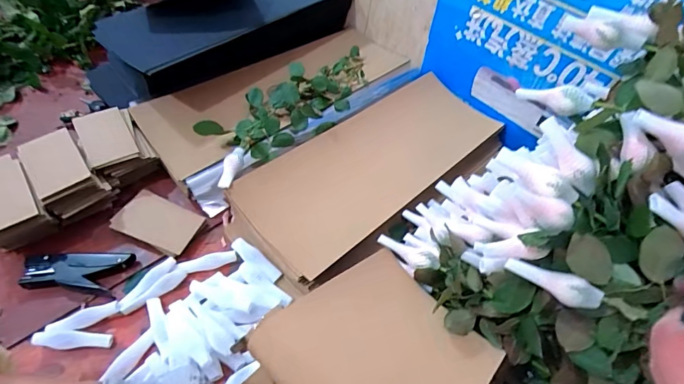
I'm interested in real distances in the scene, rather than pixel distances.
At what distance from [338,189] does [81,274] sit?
0.461 metres

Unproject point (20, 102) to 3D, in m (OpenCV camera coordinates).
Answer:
(-0.744, -0.208, 0.908)

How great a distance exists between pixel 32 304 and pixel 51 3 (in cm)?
85.8

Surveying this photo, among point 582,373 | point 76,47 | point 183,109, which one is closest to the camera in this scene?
point 582,373

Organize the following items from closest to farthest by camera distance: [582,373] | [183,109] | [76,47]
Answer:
[582,373]
[183,109]
[76,47]

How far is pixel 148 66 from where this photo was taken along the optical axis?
0.856 m

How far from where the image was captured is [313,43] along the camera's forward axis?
1.001 meters

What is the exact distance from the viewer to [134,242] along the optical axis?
676mm

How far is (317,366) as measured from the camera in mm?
412

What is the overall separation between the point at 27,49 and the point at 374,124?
0.851 m

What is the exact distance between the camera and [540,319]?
0.481 metres

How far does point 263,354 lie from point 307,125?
0.482m

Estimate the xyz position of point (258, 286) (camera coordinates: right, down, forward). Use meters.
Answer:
(-0.129, 0.146, 0.609)

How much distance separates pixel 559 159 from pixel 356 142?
16.56 inches

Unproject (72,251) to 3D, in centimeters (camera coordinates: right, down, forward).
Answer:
(-45.2, 10.0, 65.9)

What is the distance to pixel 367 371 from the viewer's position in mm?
412

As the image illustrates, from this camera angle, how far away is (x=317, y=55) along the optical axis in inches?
40.27

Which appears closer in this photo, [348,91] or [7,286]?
[7,286]

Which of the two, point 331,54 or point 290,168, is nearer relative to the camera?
point 290,168

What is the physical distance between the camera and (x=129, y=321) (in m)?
0.601

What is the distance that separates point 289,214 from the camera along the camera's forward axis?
77.1 centimetres

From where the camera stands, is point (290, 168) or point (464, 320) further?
point (290, 168)

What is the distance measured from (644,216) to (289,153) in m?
0.541
